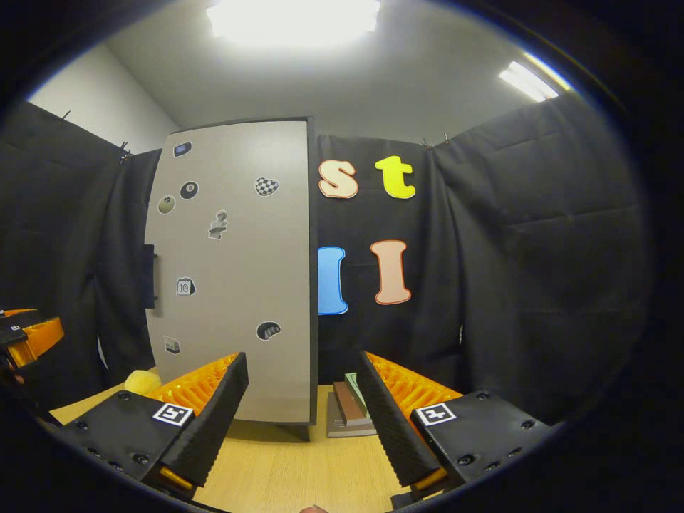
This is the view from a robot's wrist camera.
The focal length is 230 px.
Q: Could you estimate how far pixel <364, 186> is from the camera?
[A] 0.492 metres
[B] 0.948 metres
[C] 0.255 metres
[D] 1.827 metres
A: B
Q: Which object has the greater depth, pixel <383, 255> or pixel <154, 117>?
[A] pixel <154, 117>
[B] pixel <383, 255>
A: A
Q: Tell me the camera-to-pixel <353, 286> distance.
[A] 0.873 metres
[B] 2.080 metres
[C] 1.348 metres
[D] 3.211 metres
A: A
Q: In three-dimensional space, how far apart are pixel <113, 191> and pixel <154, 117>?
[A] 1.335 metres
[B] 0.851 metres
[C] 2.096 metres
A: A
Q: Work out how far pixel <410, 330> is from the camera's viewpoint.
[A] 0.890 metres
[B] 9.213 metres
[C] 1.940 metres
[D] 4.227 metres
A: A
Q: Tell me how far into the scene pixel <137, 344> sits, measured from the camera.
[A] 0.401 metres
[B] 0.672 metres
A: B
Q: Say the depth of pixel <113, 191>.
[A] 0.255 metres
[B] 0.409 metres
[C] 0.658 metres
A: C
